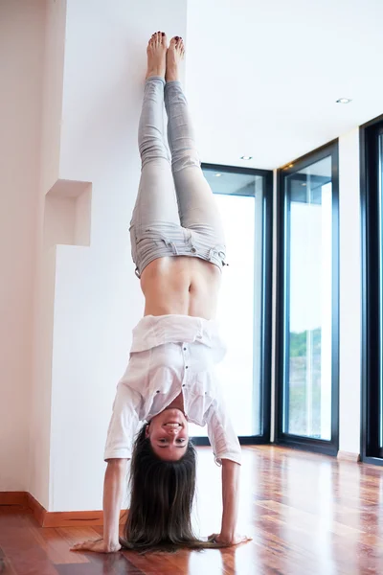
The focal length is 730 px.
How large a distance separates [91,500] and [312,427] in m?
3.52

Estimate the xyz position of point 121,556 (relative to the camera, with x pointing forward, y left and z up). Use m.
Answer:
(2.46, 0.24, -0.90)

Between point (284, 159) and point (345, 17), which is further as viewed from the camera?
point (284, 159)

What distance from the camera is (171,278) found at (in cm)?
288

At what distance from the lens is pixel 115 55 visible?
133 inches

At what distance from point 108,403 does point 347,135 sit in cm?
360

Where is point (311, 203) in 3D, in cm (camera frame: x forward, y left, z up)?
(648, -106, 74)

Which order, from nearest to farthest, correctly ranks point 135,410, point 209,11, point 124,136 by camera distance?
point 135,410 < point 124,136 < point 209,11

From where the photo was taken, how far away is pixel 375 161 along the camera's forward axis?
5621 mm

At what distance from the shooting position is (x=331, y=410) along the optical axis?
5.89 meters

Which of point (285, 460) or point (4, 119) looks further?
point (285, 460)

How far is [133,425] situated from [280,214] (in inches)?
178

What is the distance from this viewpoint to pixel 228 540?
2.65m

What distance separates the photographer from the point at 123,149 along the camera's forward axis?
331cm

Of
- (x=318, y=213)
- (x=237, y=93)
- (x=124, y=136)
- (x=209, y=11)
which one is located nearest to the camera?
(x=124, y=136)

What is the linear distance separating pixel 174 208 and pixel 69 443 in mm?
1067

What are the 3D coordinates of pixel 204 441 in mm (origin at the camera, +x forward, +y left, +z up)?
(6508, -115, -1363)

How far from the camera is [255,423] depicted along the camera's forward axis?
22.2 ft

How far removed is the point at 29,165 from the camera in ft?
11.9

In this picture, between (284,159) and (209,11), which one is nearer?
(209,11)

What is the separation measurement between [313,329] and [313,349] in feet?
0.57

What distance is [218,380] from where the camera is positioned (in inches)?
111

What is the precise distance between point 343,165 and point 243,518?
354 centimetres
